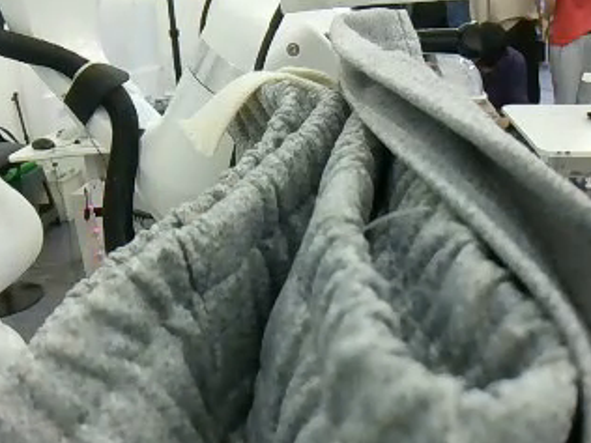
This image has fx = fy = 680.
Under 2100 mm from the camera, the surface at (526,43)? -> No
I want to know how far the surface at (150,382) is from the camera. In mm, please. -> 88 mm
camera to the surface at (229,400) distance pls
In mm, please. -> 93 mm
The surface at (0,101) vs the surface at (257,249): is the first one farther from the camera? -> Yes
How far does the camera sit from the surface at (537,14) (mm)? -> 3697 mm
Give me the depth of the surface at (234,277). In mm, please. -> 96 mm
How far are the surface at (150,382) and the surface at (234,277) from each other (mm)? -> 19 mm
